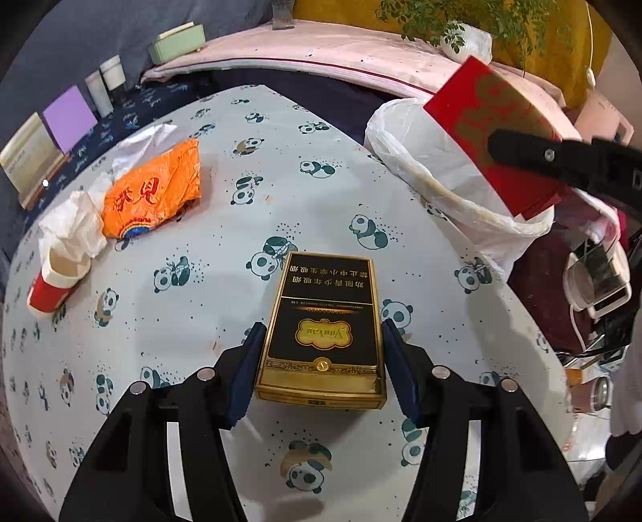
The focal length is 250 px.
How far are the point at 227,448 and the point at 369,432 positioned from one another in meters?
0.09

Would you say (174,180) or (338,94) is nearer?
(174,180)

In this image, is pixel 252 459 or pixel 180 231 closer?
pixel 252 459

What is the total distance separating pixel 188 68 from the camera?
1.492ft

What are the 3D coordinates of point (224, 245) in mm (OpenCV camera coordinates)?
(-73, -12, 177)

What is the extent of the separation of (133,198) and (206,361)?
16.9 centimetres

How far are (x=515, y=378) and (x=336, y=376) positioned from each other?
0.458 feet

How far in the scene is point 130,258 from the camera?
0.17 meters

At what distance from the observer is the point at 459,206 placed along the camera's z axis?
182 millimetres

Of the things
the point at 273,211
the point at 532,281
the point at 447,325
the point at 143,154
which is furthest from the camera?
the point at 532,281

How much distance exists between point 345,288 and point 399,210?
0.09 meters

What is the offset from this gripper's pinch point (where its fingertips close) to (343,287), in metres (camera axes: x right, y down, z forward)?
(0.012, -0.020, 0.004)

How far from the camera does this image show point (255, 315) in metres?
0.15

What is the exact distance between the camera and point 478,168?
0.11 meters

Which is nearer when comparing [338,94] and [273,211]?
[273,211]

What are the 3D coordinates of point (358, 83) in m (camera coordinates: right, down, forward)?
(0.062, -0.301, 0.339)

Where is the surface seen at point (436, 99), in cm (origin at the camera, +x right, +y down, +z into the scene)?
(7.3, -10.2, 12.0)

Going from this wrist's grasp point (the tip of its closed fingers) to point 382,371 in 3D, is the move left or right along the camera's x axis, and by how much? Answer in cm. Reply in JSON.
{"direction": "right", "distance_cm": 2.6}

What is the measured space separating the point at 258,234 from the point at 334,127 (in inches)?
6.64

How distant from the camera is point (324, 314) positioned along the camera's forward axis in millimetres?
120

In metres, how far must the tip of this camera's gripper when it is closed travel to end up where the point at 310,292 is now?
0.02

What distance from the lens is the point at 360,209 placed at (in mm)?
191

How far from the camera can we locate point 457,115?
4.44 inches

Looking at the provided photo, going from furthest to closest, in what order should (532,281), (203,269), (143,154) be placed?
(532,281), (143,154), (203,269)

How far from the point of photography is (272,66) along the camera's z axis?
1.222ft

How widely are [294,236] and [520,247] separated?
24.1 centimetres

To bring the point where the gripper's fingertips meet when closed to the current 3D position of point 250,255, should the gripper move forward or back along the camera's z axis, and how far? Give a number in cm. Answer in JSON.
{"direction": "forward", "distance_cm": 4.1}
